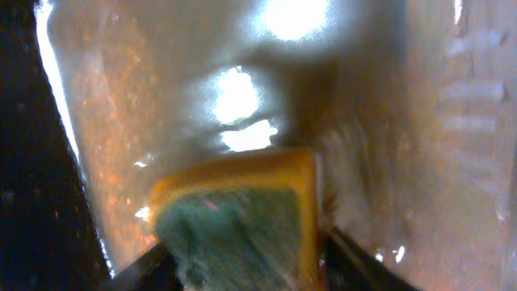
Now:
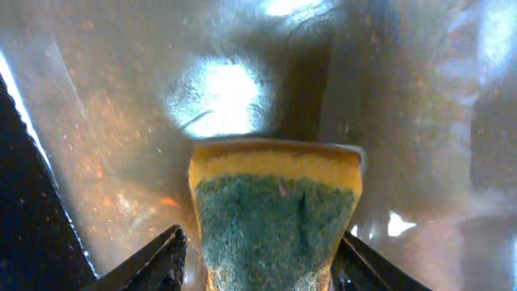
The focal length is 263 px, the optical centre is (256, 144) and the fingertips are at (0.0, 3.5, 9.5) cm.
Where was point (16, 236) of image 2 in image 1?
[47, 252]
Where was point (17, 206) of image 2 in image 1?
[53, 219]
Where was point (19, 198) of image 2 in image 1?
[55, 210]
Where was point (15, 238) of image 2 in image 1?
[45, 255]
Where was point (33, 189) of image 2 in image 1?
[69, 205]
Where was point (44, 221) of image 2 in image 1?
[74, 236]
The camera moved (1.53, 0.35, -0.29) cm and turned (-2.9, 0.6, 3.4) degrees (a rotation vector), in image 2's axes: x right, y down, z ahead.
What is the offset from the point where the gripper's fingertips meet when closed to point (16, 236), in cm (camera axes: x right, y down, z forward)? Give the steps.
In image 1: (47, 252)
Lens distortion: small
Without the rotation = (47, 252) rotated by (2.9, -0.6, -3.4) degrees = (53, 250)
Shift in x = 53 − 16 = 37 px
Pixels from centre = 53 − 256 = -203 px
Depth = (focal length × move right − pixels from centre × move ahead) ÷ shift = (263 × 1.53 − (-203) × (-0.29)) ÷ 37 = (402.39 − 58.87) ÷ 37 = 343.52 ÷ 37 = 9.3 cm
Right of the camera = (x − centre x) × depth ÷ focal length = (16 − 256) × 9.3 ÷ 263 = -8.5 cm
Down from the camera = (y − centre y) × depth ÷ focal length = (236 − 144) × 9.3 ÷ 263 = 3.3 cm
From the fingertips = (right, down, depth) − fingertips = (-8.5, 3.3, 9.3) − (0.0, 3.5, 9.5) = (-8.5, -0.2, -0.2) cm
Between the fingers? no
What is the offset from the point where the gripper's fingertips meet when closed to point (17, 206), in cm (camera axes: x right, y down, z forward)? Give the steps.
In image 1: (53, 219)
Lens distortion: small
Without the rotation = (53, 219) rotated by (2.9, -0.6, -3.4) degrees = (56, 217)
Shift in x = 56 − 17 = 39 px
Pixels from centre = 56 − 256 = -200 px
Depth = (focal length × move right − pixels from centre × move ahead) ÷ shift = (263 × 1.53 − (-200) × (-0.29)) ÷ 39 = (402.39 − 58) ÷ 39 = 344.39 ÷ 39 = 8.8 cm
Right of the camera = (x − centre x) × depth ÷ focal length = (17 − 256) × 8.8 ÷ 263 = -8.0 cm
Down from the camera = (y − centre y) × depth ÷ focal length = (206 − 144) × 8.8 ÷ 263 = 2.1 cm
From the fingertips = (right, down, depth) − fingertips = (-8.0, 2.1, 8.8) − (0.0, 3.5, 9.5) = (-8.0, -1.4, -0.7) cm
Between the fingers? no
